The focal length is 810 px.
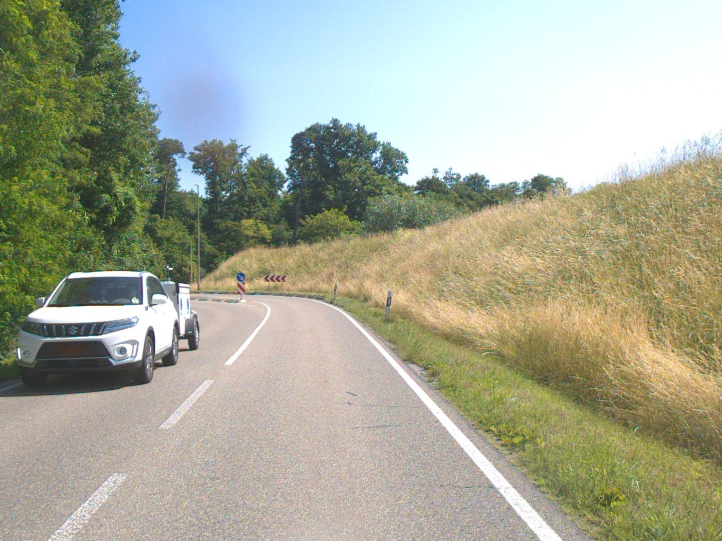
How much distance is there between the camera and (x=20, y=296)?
18770mm

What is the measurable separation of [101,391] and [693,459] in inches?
298

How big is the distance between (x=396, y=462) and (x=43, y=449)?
3132 mm

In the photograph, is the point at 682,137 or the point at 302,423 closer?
the point at 302,423

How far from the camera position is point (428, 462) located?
6.59m

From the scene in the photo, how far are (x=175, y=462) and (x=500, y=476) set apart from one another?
2.62 metres

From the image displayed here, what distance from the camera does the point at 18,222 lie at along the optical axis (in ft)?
68.2

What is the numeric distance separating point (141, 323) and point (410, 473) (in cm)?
691

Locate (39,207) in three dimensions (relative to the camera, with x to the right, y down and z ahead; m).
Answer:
(-7.64, -1.42, 18.97)

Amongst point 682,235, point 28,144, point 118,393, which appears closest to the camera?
point 118,393

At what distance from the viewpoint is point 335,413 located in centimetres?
892

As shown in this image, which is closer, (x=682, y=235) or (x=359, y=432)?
(x=359, y=432)

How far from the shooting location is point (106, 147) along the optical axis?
30585mm

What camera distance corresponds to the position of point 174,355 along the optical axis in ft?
47.5

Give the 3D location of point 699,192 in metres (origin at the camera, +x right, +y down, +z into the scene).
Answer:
(7.48, -1.64, 17.99)

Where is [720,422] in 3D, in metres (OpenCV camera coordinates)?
(3.14, 1.27, 7.11)

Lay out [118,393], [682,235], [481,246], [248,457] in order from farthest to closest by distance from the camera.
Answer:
[481,246], [682,235], [118,393], [248,457]

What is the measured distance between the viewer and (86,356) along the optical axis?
11386 mm

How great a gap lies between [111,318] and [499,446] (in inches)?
259

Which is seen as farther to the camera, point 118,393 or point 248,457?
point 118,393

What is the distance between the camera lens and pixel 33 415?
8.96m

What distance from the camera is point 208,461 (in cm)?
661

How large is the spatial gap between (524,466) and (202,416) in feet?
12.5
